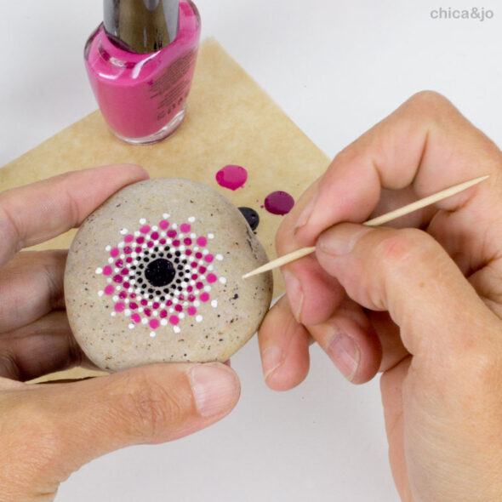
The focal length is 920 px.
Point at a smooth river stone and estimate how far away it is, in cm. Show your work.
Pixel: (165, 276)
Endpoints: (66, 302), (264, 251)
Span in the image = √((264 − 66)² + (302 − 251)²) = 204 px
True span ≈ 5.2 cm
Depth = focal length × true span / span in the image = 920 × 5.2 / 204 = 23.5 cm
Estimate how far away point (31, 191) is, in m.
0.254
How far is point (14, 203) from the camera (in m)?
0.250
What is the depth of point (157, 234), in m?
0.238
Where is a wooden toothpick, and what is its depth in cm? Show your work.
Pixel: (373, 222)
Endpoints: (242, 276), (487, 174)
Span in the image = √((487 − 242)² + (276 − 174)²) = 265 px
True span ≈ 6.4 cm
Depth = focal length × true span / span in the image = 920 × 6.4 / 265 = 22.2 cm
